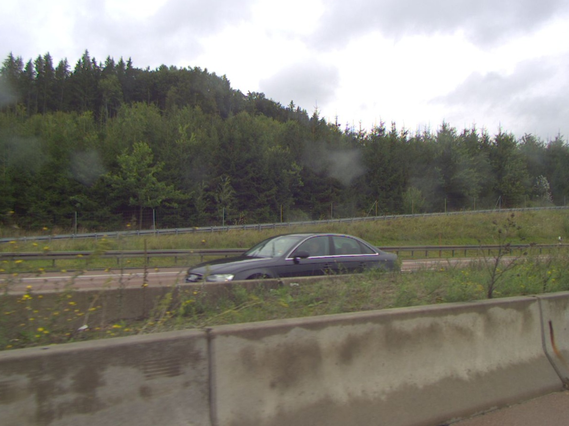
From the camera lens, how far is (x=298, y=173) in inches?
1785

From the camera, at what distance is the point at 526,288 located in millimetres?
4994

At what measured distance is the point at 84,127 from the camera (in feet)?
127

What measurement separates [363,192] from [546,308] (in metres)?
45.6

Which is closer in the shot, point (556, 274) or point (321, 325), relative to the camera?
point (321, 325)

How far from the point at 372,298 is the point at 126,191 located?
34419 mm

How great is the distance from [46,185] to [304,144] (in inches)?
927

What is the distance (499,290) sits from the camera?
494 centimetres

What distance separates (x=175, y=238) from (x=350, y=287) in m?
23.0

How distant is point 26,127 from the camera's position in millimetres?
40835

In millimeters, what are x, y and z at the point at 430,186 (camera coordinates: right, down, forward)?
(16839, -2894, 55904)

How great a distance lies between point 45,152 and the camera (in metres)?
35.9

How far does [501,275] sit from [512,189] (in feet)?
225

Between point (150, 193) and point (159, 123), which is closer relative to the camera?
point (150, 193)

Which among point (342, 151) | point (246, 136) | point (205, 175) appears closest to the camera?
point (205, 175)

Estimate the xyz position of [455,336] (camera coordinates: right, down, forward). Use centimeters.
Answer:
(140, 98, 397)

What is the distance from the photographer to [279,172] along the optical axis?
4254 centimetres

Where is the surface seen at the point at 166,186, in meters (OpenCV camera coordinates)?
(-9.04, -1.96, 35.13)

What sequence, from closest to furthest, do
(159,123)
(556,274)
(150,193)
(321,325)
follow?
(321,325) → (556,274) → (150,193) → (159,123)

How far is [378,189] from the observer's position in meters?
49.5

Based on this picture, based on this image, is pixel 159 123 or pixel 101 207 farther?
pixel 159 123

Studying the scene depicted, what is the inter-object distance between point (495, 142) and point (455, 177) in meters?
18.8

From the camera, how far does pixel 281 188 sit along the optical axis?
145 feet
